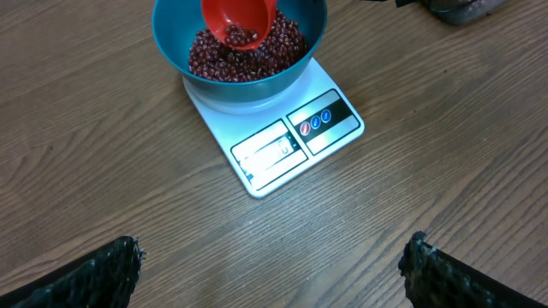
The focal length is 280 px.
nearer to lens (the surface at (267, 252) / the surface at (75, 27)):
surface at (267, 252)
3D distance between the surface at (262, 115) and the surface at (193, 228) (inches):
5.7
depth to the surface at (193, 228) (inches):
11.6
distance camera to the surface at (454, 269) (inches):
2.9
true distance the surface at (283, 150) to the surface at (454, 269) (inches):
9.3
